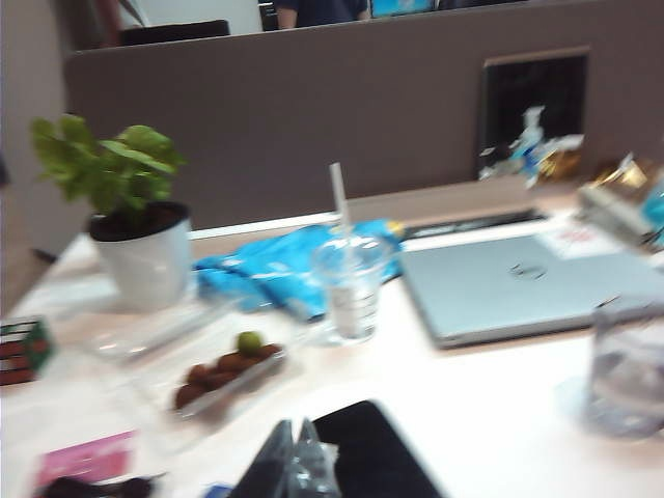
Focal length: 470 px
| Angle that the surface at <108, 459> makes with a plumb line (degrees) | 89 |
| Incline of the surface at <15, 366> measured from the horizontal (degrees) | 89 |
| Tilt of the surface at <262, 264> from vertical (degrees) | 89 |
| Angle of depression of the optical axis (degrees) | 26 |
